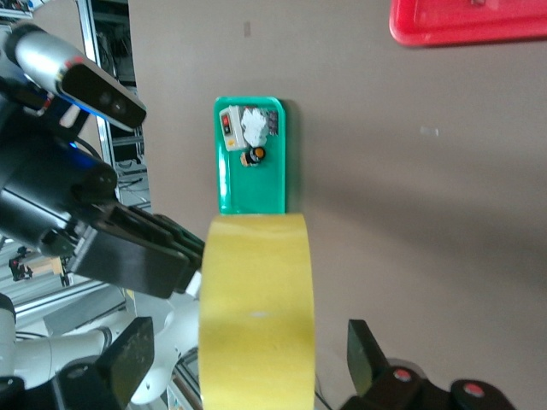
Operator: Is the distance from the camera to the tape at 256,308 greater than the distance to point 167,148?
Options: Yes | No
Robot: No
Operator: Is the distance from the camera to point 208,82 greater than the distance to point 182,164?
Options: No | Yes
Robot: No
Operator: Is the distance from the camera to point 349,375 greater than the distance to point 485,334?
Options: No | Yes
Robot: Yes
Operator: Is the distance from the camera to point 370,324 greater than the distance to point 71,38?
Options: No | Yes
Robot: No
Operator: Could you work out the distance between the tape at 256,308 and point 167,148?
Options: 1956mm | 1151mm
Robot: 1151mm
